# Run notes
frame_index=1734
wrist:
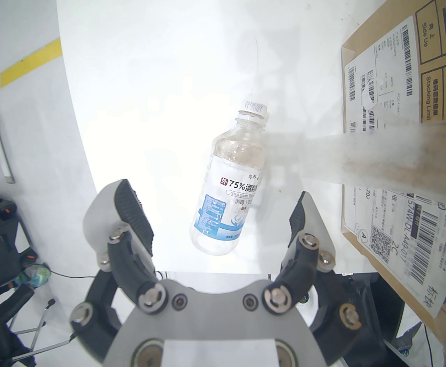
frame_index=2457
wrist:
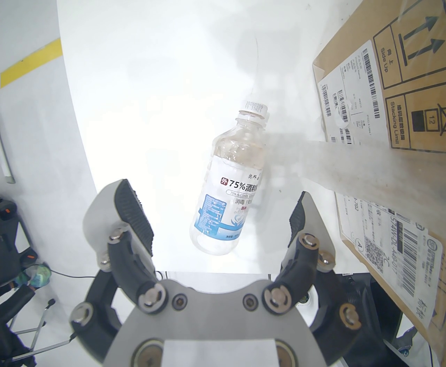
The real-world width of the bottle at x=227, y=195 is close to 60 millimetres.
